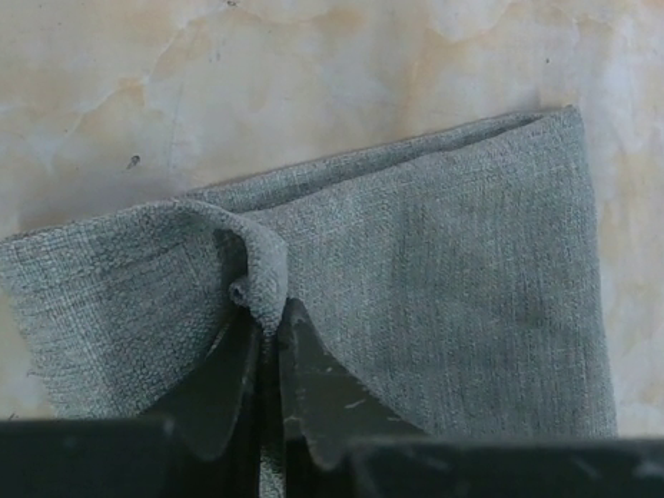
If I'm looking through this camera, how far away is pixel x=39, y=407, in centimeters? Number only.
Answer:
14.2
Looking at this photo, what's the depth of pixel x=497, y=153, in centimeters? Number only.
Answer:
19.6
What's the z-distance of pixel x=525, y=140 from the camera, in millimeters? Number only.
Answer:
200
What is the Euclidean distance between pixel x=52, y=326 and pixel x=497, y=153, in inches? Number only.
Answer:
5.4
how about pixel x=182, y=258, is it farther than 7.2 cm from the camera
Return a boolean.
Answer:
True
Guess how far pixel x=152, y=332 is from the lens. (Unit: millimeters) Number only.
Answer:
145
